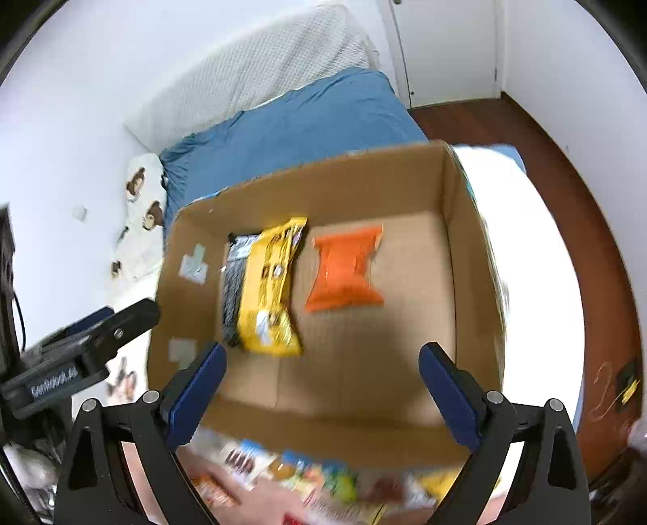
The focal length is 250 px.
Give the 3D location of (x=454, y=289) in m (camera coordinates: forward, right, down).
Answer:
(0.220, 0.131, 0.015)

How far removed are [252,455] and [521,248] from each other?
1.352ft

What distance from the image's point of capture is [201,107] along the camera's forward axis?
3.659 ft

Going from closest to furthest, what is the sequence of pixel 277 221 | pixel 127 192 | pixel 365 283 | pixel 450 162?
pixel 450 162
pixel 365 283
pixel 277 221
pixel 127 192

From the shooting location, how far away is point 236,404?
26.2 centimetres

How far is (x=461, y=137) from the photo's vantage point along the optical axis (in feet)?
3.911

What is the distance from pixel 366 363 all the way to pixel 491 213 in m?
0.218

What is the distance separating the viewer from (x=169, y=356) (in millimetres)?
251

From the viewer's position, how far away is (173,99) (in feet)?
3.330

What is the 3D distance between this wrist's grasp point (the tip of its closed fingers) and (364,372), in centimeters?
12.2

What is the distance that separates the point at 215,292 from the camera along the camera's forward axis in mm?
335

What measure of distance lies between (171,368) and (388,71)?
5.667 feet

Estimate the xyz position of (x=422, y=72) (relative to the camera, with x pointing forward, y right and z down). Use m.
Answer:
(1.120, 0.658, -1.311)

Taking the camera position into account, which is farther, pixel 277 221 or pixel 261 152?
pixel 261 152

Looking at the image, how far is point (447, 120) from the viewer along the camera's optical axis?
49.97 inches

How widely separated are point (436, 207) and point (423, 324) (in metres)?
0.128

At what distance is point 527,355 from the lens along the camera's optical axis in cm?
17.6

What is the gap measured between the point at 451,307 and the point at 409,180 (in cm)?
13.0

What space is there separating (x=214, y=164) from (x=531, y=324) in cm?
129.1

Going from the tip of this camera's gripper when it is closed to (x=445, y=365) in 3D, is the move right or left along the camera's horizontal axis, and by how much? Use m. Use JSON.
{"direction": "right", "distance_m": 0.049}

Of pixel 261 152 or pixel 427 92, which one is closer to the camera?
pixel 261 152

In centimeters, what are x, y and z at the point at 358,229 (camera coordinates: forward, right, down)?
(28.4, 4.3, -5.1)

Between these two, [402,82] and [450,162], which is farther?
[402,82]

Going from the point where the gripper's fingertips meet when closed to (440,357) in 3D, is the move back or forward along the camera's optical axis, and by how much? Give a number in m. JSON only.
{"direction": "back", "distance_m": 0.037}

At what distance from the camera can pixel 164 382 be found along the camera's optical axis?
23.5 centimetres

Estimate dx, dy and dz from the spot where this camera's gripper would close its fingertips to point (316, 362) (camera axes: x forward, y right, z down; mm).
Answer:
(119, -6, 54)

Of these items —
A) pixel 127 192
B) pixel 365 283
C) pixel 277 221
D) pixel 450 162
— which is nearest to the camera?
pixel 450 162
